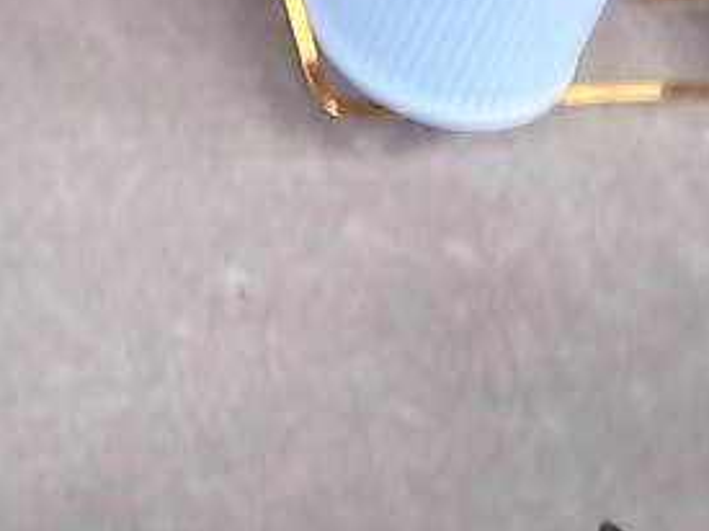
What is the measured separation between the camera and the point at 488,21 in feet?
0.964

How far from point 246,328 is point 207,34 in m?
0.103

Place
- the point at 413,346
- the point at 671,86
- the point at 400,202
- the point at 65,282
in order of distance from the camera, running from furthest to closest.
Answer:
the point at 671,86
the point at 400,202
the point at 413,346
the point at 65,282

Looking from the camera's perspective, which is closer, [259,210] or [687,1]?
[259,210]

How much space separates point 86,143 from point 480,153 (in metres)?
0.124

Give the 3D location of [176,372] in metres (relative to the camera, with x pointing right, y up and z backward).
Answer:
(-0.047, -0.028, -0.307)

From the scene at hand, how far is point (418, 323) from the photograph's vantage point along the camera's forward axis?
1.106 feet

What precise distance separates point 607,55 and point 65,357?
22.1 cm

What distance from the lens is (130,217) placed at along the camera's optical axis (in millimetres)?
327

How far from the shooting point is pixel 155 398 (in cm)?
30.2

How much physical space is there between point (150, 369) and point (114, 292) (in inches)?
0.97

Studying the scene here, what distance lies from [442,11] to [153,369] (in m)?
0.118

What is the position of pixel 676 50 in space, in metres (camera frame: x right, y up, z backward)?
(0.114, 0.077, -0.426)

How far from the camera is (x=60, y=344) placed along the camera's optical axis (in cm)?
30.2

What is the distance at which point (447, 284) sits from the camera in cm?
34.7

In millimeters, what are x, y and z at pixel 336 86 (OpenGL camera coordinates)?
(-6, 57, -372)

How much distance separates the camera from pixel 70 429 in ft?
0.956

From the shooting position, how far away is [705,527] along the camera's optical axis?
330mm

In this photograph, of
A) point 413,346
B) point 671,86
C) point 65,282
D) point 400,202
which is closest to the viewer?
point 65,282

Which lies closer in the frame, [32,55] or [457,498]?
[457,498]

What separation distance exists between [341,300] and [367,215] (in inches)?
1.24

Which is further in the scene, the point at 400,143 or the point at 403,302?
the point at 400,143

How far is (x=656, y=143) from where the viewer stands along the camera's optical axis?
0.400 meters
